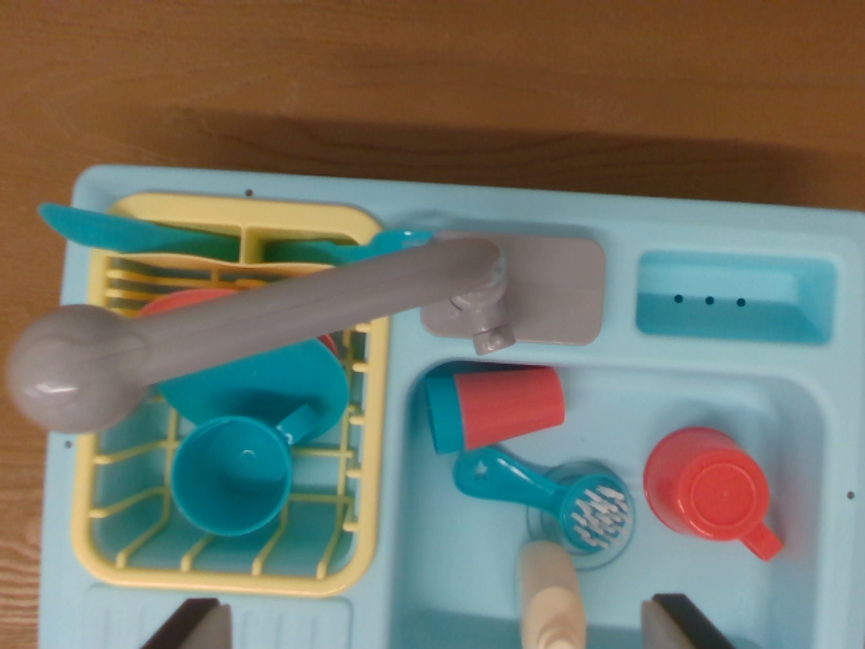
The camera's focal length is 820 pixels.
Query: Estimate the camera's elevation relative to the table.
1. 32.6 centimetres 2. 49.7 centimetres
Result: 2.
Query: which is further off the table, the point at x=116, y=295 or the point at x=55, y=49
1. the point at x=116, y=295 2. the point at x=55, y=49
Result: 1.
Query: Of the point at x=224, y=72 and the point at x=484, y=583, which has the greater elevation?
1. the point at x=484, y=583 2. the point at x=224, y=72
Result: 1.
